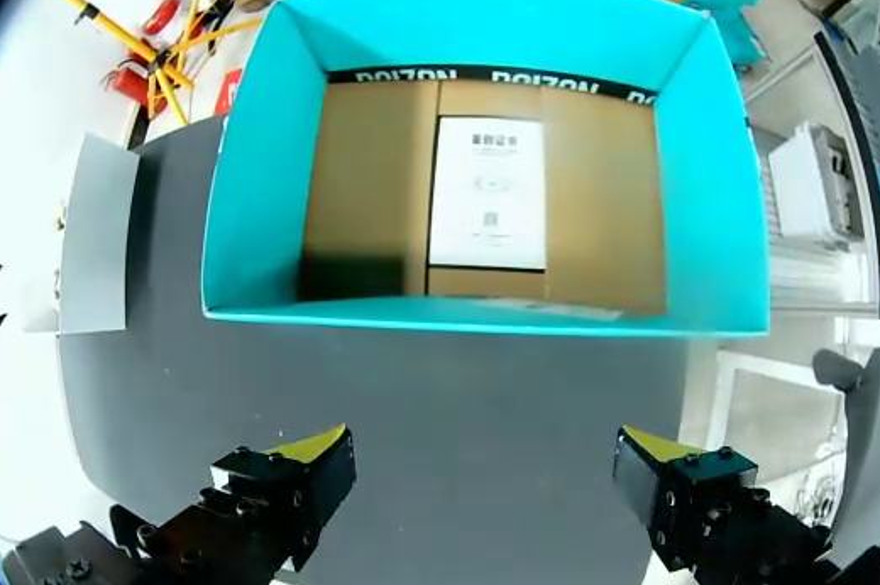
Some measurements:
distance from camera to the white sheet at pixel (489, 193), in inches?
Approx. 13.6 in
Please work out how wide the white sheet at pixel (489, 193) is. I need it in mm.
Approx. 111 mm
